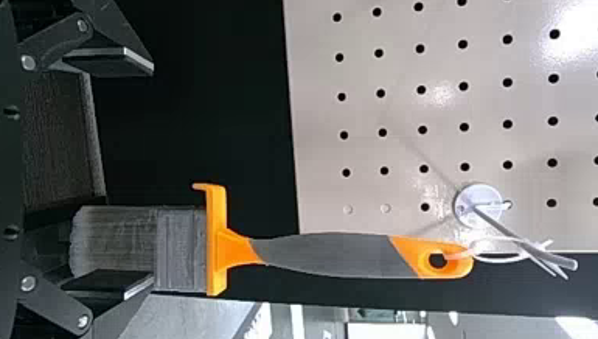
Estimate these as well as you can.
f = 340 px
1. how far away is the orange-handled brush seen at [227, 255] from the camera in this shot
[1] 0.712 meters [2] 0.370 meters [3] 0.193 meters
3
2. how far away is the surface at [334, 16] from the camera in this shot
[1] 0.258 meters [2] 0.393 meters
1
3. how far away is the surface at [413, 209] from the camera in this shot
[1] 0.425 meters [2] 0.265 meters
2
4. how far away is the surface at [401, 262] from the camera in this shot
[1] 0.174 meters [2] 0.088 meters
1
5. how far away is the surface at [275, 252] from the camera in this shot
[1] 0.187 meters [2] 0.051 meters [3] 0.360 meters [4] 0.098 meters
1
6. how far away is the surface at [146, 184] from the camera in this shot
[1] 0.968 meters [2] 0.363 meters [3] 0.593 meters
2
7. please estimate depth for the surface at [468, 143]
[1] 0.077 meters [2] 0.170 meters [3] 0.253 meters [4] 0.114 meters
3
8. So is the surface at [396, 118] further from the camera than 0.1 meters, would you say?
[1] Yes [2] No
1
